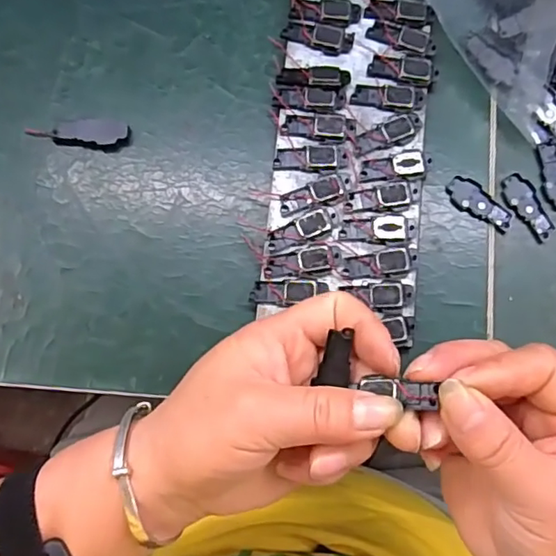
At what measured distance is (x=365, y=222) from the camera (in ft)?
0.950

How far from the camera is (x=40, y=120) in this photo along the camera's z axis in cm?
31.0

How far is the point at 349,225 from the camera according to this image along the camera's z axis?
28.9cm

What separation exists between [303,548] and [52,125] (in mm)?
282

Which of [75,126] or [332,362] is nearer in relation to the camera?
[332,362]

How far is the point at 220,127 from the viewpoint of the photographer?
0.311 m

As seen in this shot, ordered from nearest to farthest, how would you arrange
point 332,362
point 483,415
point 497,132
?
point 483,415 < point 332,362 < point 497,132

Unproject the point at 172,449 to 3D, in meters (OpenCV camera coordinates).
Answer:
(-0.040, 0.066, 0.215)

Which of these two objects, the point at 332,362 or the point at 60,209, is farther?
the point at 60,209

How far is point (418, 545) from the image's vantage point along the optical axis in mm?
338

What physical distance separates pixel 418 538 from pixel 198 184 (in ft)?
0.831

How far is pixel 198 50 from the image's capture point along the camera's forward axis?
320 millimetres

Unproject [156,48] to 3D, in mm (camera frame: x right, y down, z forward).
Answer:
(-68, -129, 321)

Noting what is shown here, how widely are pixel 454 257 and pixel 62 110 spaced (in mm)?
226

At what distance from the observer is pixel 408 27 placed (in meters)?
0.313

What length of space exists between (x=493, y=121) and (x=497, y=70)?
2.9cm

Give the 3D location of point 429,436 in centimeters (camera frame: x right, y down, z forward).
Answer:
(5.8, 6.1, 21.0)

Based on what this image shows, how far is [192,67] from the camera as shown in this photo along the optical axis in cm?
31.8

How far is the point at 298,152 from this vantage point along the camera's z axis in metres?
0.297

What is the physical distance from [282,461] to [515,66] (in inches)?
9.76

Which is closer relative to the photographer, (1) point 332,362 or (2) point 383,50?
(1) point 332,362

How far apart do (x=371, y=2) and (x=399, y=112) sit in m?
0.068

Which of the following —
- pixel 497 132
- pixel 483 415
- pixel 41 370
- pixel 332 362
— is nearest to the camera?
pixel 483 415
